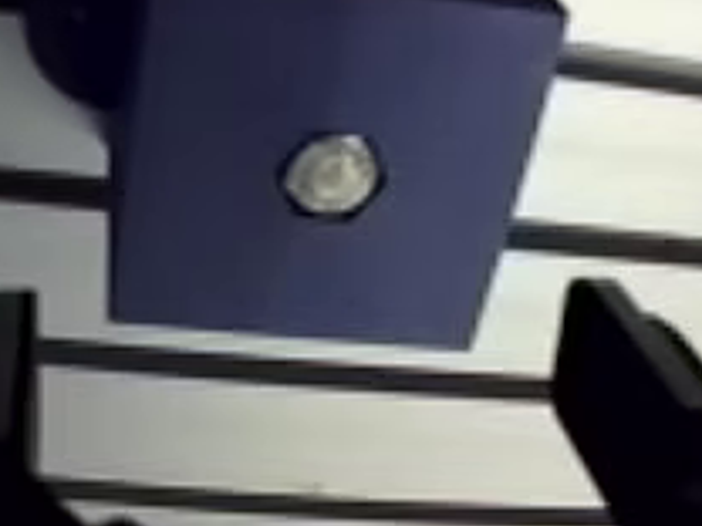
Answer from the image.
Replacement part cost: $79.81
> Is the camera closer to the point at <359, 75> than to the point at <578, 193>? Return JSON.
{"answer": true}
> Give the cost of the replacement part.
$79.81
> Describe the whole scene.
A blue, flat-faced block with a round, silvery piece set in a dark-edged hole sits over a pale surface crossed by dark stripes. Black gripper jaws show at the lower left and right, and a dark rounded shape is at the upper left. The image is somewhat blurry.
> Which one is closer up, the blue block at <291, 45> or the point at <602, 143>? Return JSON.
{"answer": "blue block at <291, 45>"}
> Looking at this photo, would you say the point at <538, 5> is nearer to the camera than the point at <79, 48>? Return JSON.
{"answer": true}
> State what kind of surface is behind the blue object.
A pale surface with dark stripes
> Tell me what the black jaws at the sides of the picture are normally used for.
They are normally used to grip and hold objects.
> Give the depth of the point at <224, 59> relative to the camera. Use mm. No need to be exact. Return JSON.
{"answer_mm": 220}
